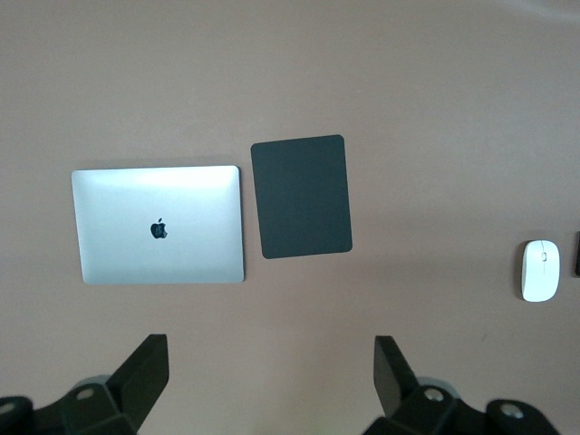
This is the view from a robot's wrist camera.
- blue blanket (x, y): Not in frame
- mouse pixel: (540, 270)
